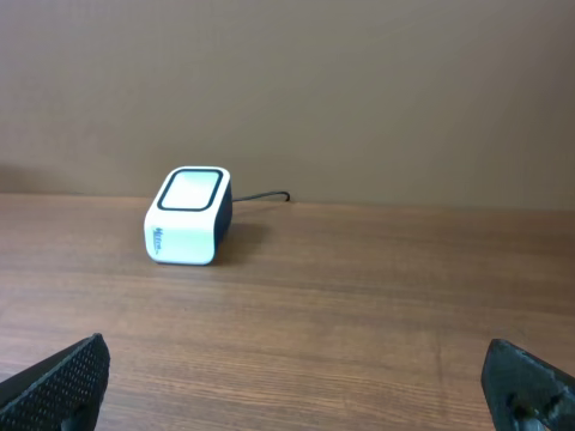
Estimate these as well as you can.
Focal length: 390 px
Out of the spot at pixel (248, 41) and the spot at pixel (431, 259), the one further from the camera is the spot at pixel (248, 41).
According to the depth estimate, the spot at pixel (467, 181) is 0.583 metres from the camera.
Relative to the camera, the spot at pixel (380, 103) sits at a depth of 0.555 metres.
